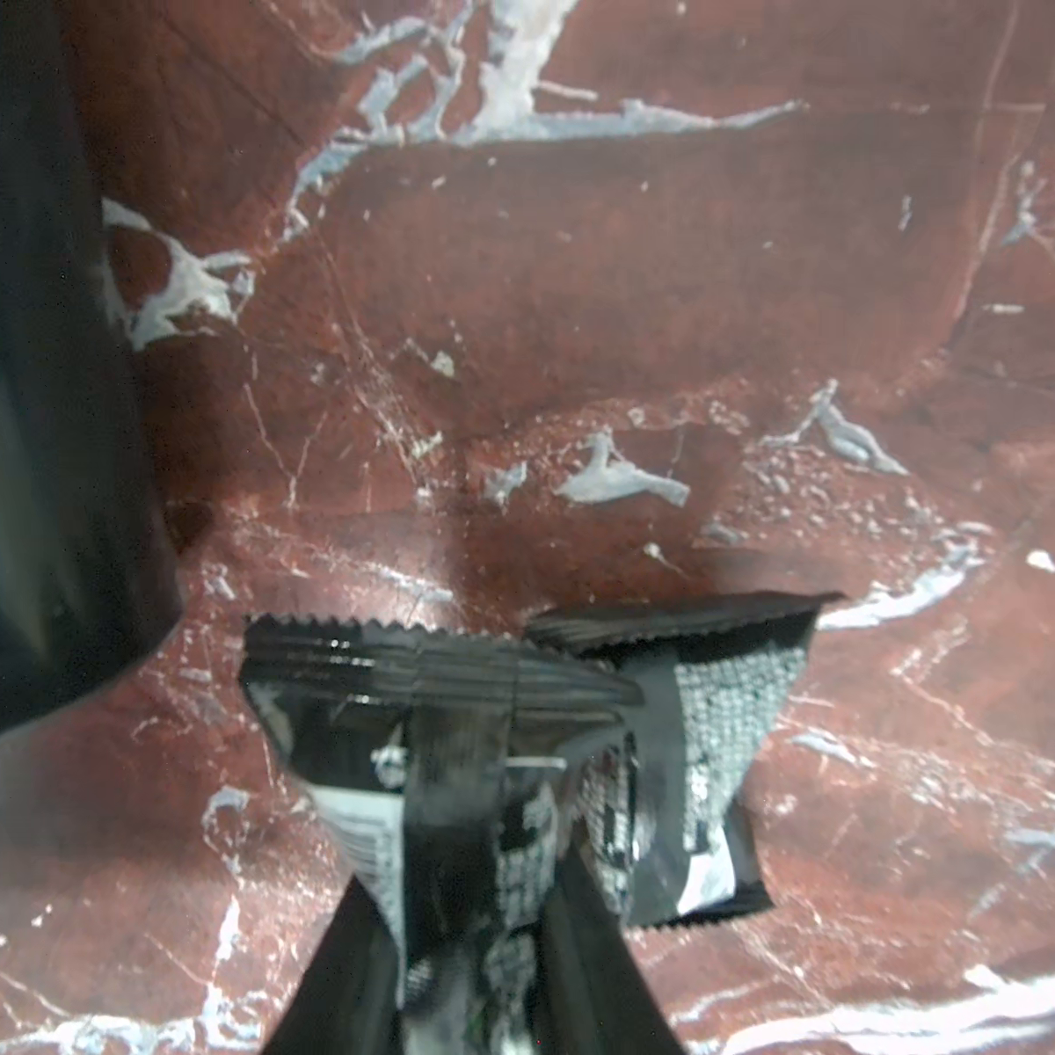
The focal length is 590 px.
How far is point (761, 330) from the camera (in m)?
0.112
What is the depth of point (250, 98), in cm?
11.0
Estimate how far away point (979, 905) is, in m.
0.139
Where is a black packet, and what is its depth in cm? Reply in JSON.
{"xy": [712, 657], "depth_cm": 10.2}
